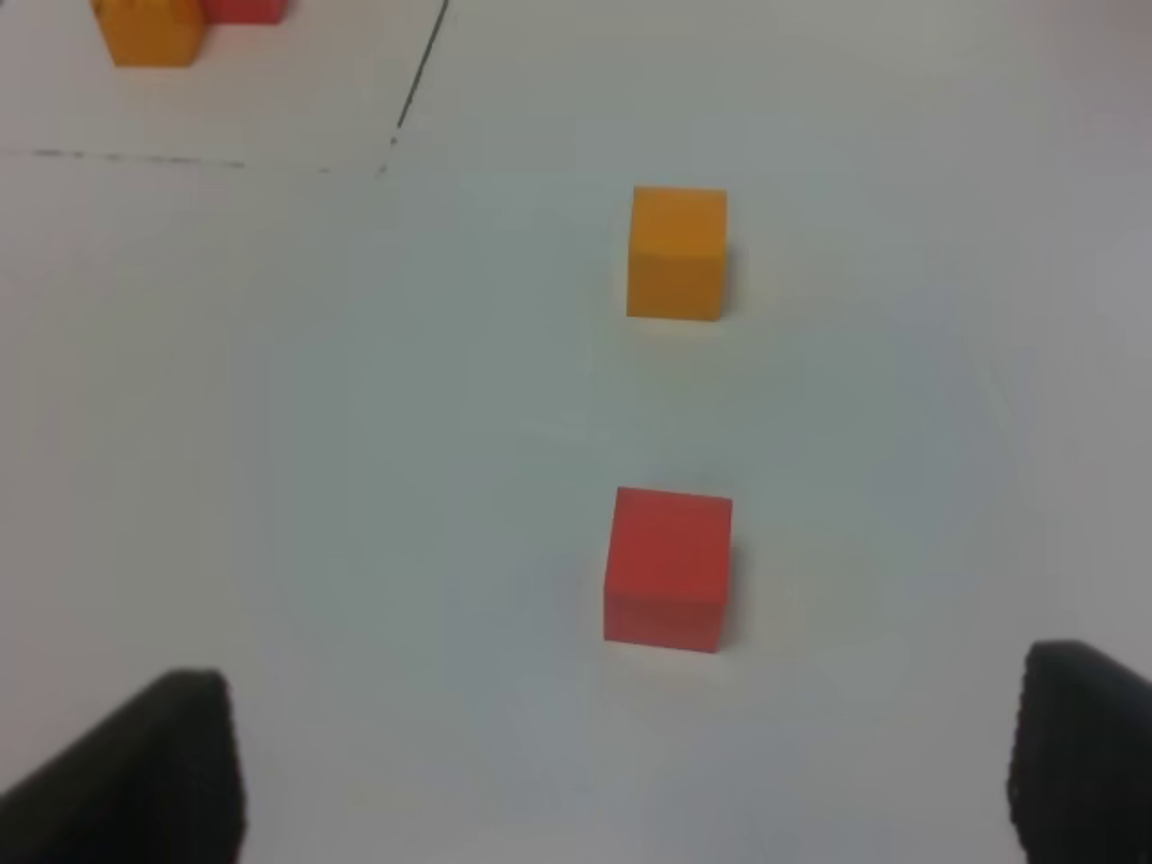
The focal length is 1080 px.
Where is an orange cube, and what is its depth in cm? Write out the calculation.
Position in the image: (677, 247)
Edge pixels: (675, 316), (680, 189)
Apparent size = sqrt((680 - 675)**2 + (316 - 189)**2) = 127 px
True size ~ 5.0 cm
Depth = focal length * true size / apparent size = 1080 * 5.0 / 127 = 42.5 cm
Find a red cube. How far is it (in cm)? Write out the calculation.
Position in the image: (666, 580)
Edge pixels: (659, 644), (677, 494)
Apparent size = sqrt((677 - 659)**2 + (644 - 494)**2) = 151 px
True size ~ 4.9 cm
Depth = focal length * true size / apparent size = 1080 * 4.9 / 151 = 35.0 cm
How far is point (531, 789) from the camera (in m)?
0.326
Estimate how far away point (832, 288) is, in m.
0.447
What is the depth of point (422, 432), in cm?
40.5
